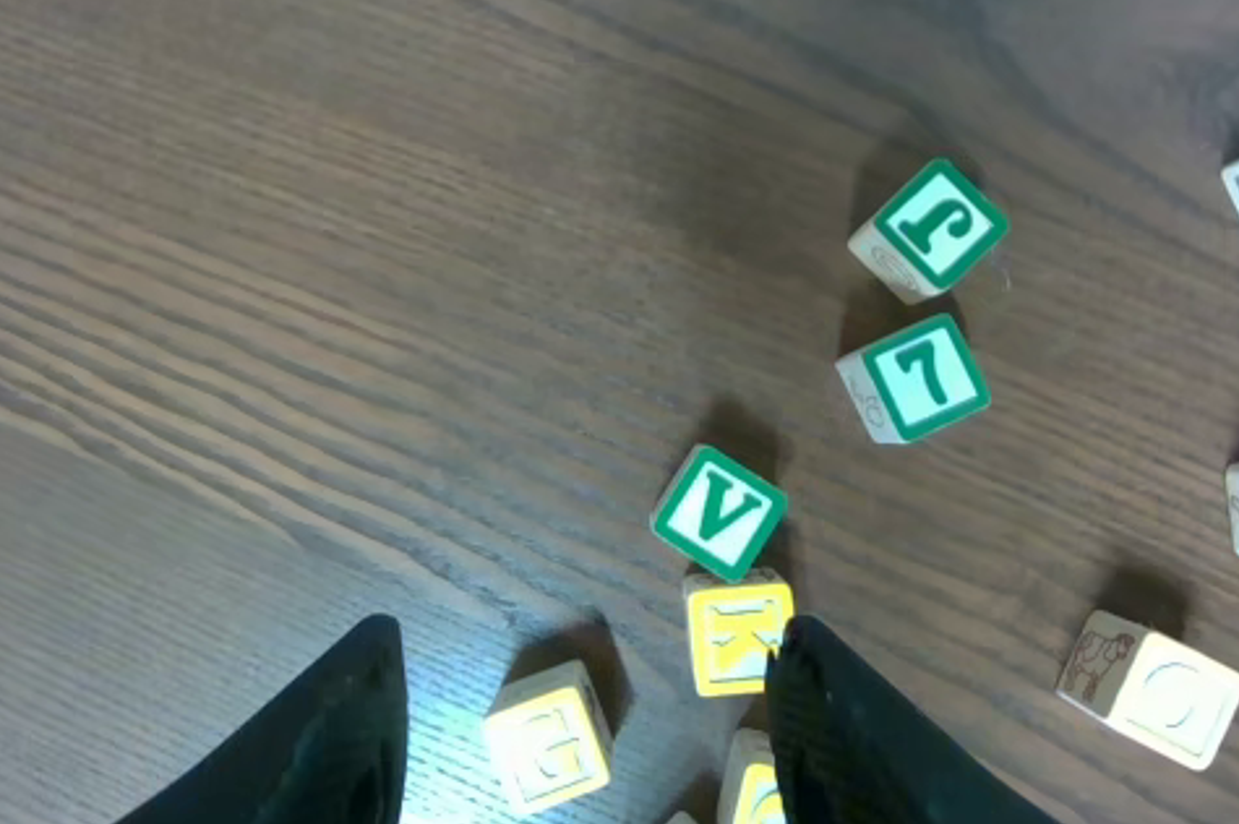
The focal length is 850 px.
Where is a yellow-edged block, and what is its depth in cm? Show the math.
Location: (739, 614)
Edges: (737, 584), (746, 691)
Size in the image = √((746 - 737)² + (691 - 584)²) = 107 px
Real size ≈ 3.0 cm
Distance from the camera = focal length · real size / size in the image = 850 · 3.0 / 107 = 23.8 cm
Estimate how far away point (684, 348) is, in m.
0.283
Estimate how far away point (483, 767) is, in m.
0.275
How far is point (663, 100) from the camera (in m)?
0.290
